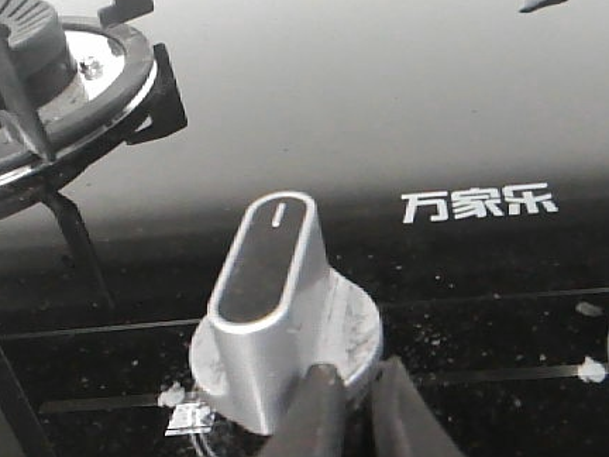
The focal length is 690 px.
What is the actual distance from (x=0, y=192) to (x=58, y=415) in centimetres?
11.7

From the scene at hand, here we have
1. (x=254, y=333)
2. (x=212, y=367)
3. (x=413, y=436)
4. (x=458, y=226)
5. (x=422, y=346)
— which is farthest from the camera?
(x=458, y=226)

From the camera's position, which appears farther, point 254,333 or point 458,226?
point 458,226

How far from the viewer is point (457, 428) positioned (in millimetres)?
151

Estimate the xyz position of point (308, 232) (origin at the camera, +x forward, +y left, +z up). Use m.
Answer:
(0.146, -0.001, -0.001)

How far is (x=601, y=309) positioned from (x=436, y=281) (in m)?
0.043

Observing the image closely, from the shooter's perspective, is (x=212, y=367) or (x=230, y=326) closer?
(x=230, y=326)

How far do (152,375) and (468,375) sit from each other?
0.258ft

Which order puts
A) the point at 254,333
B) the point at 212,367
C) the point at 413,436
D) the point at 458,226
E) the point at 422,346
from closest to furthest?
the point at 413,436, the point at 254,333, the point at 212,367, the point at 422,346, the point at 458,226

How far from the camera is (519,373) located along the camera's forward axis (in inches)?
6.27

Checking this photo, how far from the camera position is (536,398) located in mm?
153

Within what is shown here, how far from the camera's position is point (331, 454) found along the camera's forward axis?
8.4cm

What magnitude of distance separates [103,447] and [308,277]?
2.55 inches

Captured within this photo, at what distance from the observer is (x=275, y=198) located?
0.159 m

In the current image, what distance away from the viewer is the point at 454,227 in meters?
0.207

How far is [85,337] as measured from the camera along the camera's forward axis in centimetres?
19.6

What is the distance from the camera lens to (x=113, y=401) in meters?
0.175

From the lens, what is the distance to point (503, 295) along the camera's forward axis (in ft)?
0.593

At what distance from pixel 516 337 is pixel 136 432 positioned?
9.3 cm

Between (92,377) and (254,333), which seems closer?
(254,333)

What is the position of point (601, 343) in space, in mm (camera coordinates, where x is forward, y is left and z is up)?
(162, -71, -27)

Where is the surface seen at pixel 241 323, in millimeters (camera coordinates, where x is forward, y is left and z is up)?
(127, 11, -17)
